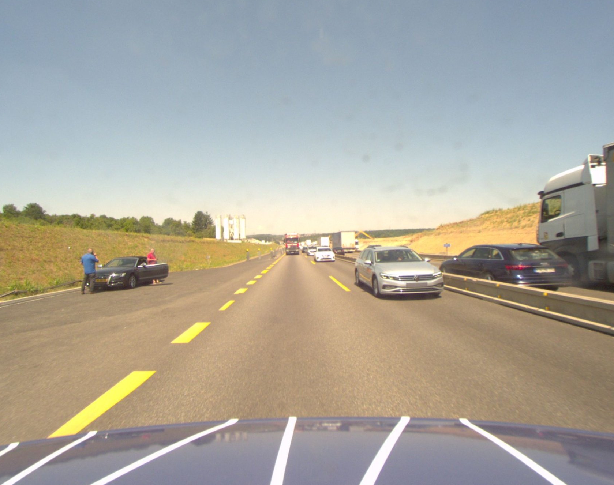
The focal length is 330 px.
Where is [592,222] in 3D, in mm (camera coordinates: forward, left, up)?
(9819, -8043, 565)

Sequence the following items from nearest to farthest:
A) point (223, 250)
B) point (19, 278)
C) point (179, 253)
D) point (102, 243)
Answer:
point (19, 278), point (102, 243), point (179, 253), point (223, 250)

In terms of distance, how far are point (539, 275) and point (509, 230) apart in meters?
64.8

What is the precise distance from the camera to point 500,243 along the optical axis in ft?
198

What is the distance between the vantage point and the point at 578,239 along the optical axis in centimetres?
1026

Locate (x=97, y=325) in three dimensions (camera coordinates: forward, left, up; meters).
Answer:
(7.62, 4.98, -1.96)

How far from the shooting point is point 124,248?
81.4ft

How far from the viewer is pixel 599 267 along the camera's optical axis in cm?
974

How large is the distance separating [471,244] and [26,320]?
74.0 m

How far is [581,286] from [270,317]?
7.06 m

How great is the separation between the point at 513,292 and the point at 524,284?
93 centimetres

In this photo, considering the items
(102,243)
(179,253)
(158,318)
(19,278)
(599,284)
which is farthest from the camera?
(179,253)

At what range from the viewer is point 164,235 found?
3632 cm

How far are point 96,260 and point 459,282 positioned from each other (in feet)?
42.6

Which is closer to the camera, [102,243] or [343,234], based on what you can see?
[102,243]

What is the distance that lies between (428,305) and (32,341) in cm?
892

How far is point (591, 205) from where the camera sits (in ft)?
32.3

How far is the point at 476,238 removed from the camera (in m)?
71.5

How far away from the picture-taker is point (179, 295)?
12.3 metres

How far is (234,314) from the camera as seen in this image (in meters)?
8.46

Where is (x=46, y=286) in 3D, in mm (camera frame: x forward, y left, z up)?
(13955, 11375, -1933)

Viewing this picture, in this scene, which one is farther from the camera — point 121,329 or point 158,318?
point 158,318
